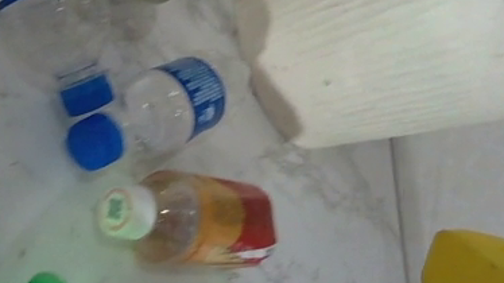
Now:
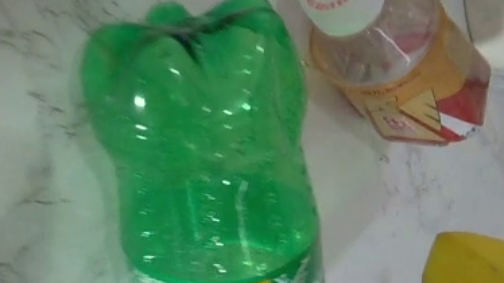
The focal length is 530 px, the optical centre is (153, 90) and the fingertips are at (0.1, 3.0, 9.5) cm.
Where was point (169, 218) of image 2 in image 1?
out of view
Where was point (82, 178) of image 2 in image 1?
out of view
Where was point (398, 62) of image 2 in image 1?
[188, 236]
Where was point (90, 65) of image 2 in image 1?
out of view
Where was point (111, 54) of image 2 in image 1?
out of view
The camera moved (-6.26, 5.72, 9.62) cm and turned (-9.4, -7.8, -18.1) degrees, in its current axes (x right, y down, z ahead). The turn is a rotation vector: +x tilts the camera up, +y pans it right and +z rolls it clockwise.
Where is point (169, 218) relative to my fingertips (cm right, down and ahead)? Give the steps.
In image 1: out of view, so can't triangulate
Depth by eye: about 13.8 cm
Right of the camera = (x - centre x) * depth / focal length = (169 - 153) * 13.8 / 530 = 0.4 cm
Down from the camera = (y - centre y) * depth / focal length = (218 - 90) * 13.8 / 530 = 3.3 cm
Offset = (right, down, depth) - fingertips = (0.4, 3.3, 13.8) - (0.1, 3.0, 9.5) = (0.3, 0.3, 4.3) cm
If I closed now, would that point be between the fingertips? no
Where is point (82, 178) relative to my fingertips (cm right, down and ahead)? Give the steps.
In image 1: out of view, so can't triangulate
Depth by eye: about 16.6 cm
Right of the camera = (x - centre x) * depth / focal length = (82 - 153) * 16.6 / 530 = -2.2 cm
Down from the camera = (y - centre y) * depth / focal length = (178 - 90) * 16.6 / 530 = 2.8 cm
Offset = (right, down, depth) - fingertips = (-2.2, 2.8, 16.6) - (0.1, 3.0, 9.5) = (-2.3, -0.2, 7.1) cm
If I closed now, would that point be between the fingertips? no
